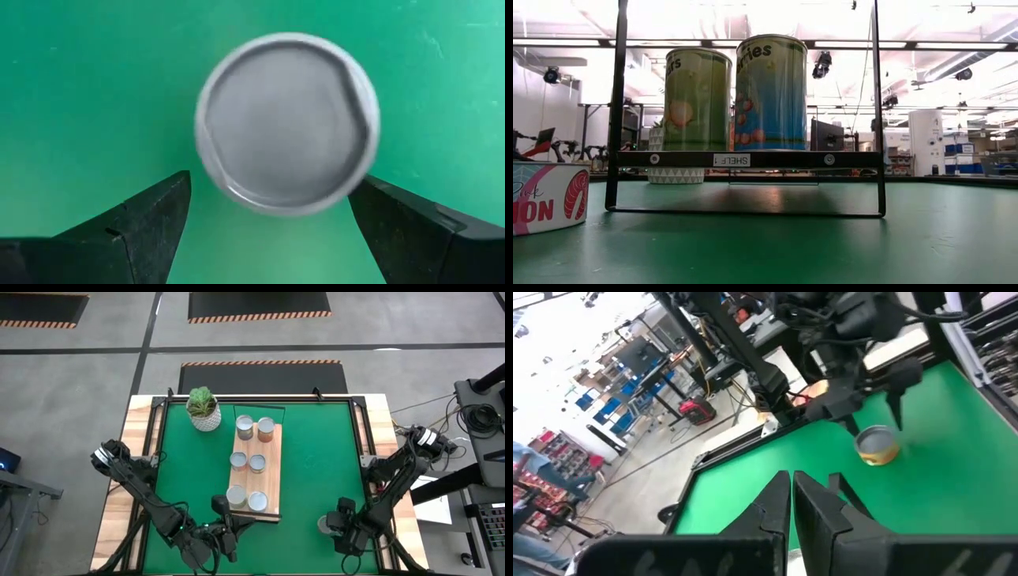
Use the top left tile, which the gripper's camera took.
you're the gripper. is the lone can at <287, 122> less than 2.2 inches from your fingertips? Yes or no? Yes
